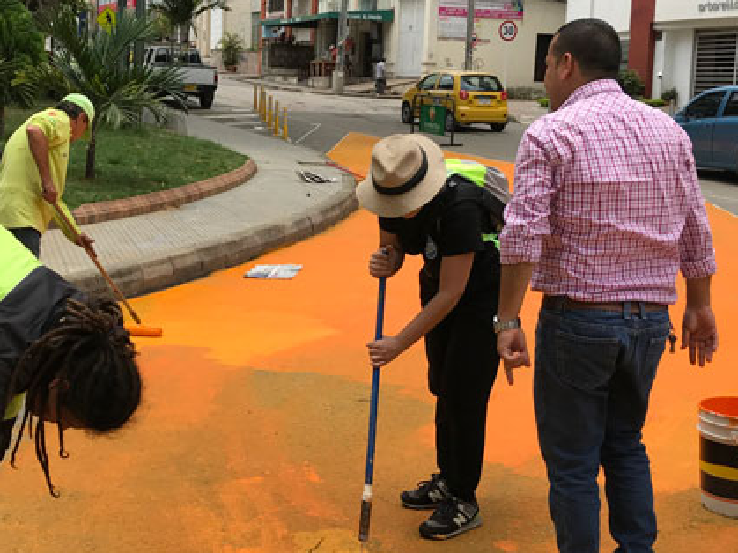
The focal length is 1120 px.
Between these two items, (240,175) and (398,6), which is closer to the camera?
(240,175)

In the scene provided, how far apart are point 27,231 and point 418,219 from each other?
3.24 metres

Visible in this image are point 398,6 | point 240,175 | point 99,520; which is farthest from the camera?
point 398,6

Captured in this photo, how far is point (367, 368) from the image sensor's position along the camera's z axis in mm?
6222

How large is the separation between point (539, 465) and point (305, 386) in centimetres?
148

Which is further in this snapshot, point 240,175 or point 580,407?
point 240,175

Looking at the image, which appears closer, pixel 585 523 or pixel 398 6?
pixel 585 523

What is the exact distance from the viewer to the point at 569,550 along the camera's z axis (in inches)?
130

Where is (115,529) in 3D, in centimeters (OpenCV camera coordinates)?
(-90, 89, 396)

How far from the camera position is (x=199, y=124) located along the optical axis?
24.3 m

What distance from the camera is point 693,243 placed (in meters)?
3.42

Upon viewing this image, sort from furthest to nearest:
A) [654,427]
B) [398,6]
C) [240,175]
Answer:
1. [398,6]
2. [240,175]
3. [654,427]

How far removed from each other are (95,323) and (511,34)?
4399 centimetres

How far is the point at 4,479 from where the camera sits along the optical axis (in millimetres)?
4323

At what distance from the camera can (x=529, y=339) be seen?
683 cm

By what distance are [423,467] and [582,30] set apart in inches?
84.6

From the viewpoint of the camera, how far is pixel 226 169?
14.6 meters

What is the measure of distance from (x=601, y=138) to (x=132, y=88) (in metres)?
10.2

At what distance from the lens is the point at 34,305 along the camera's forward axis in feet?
8.59

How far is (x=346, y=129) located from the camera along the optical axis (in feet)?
85.1

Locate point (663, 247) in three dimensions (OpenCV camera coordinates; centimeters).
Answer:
(83, -8, 325)

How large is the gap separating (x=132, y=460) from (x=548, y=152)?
2.38 metres

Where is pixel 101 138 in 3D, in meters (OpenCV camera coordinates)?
(-4.03, -2.08, 16.63)
